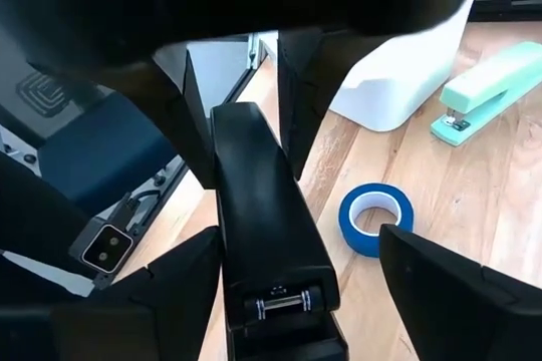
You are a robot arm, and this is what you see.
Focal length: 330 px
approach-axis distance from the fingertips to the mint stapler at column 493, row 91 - 19.3 cm
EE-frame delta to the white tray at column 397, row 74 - 10.4 cm to the right, 4.5 cm up, 20.8 cm forward
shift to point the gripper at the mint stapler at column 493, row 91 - 18.3 cm to the right, 3.2 cm up
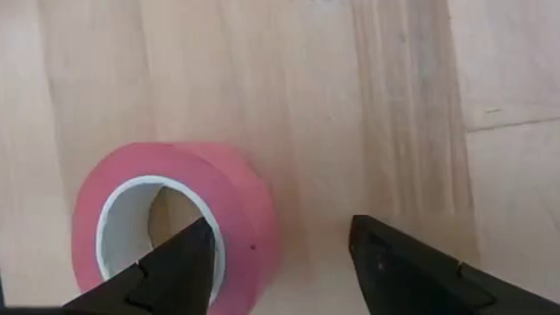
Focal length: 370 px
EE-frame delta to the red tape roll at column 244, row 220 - 1.1 cm to the left, 0.8 cm up, 0.8 cm back
